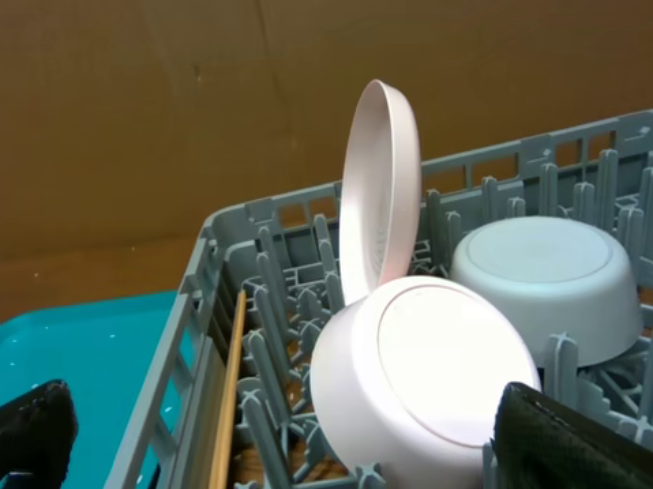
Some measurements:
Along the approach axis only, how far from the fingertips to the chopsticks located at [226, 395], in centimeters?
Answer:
18.4
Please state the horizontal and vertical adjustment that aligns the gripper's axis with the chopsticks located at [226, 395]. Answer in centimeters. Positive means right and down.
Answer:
-4.4, 17.2
